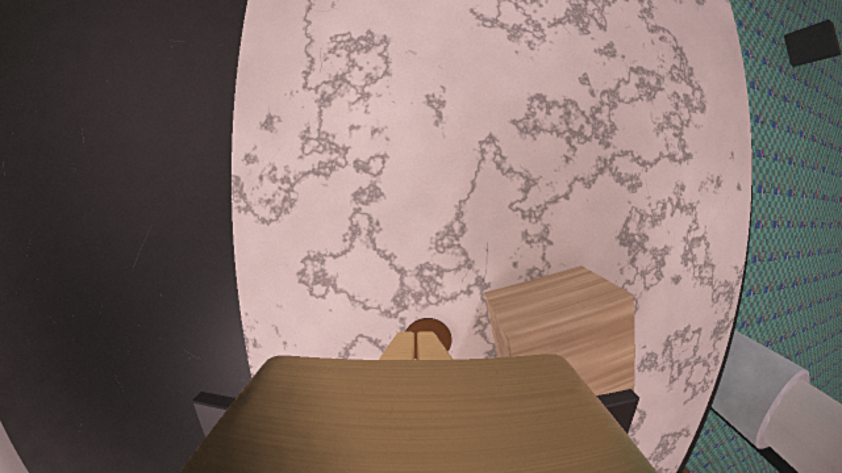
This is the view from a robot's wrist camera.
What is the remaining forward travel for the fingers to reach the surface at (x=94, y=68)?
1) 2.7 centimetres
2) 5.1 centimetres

2

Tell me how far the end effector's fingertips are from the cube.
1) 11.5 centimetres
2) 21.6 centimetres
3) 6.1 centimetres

3

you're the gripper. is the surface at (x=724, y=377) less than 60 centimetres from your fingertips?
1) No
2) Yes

2

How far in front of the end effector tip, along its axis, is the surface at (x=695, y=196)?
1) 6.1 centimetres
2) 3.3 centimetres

2

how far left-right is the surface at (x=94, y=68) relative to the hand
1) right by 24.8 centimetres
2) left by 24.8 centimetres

2

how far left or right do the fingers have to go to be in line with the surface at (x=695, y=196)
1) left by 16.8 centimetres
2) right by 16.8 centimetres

2

